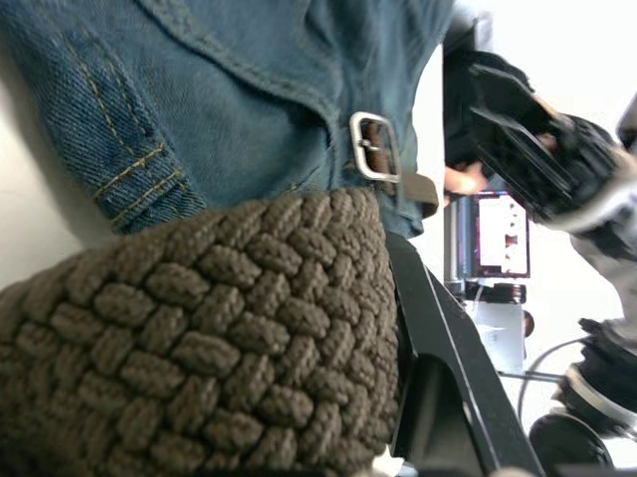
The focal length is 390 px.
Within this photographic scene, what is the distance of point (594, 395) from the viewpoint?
305 mm

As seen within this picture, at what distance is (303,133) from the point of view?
0.22 meters

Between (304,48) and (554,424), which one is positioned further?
(554,424)

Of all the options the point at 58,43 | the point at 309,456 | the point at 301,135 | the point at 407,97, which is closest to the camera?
the point at 309,456

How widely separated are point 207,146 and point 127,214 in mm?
45

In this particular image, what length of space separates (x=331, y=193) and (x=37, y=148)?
10.0 centimetres

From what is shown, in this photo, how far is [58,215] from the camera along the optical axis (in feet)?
0.40

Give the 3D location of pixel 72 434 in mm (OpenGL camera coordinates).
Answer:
(-34, -28, -54)

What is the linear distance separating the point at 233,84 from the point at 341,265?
0.456 ft

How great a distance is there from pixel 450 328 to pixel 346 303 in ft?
0.06

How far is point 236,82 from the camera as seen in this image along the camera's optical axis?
17.5cm

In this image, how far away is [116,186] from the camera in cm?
12.7

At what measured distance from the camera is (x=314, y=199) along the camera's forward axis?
64mm

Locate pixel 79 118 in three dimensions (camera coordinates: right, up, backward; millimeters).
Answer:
(-72, 35, -117)

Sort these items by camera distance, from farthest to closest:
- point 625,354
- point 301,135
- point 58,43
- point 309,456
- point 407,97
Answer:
point 407,97 → point 625,354 → point 301,135 → point 58,43 → point 309,456

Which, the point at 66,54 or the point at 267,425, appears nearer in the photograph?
the point at 267,425

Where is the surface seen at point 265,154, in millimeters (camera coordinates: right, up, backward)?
(-25, 40, -192)

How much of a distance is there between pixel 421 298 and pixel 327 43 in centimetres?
24.2

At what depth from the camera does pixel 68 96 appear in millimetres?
114

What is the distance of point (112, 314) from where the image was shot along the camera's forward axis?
0.183 ft

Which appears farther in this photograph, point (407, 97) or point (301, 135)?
point (407, 97)

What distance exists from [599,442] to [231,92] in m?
0.36

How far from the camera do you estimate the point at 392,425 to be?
61 millimetres
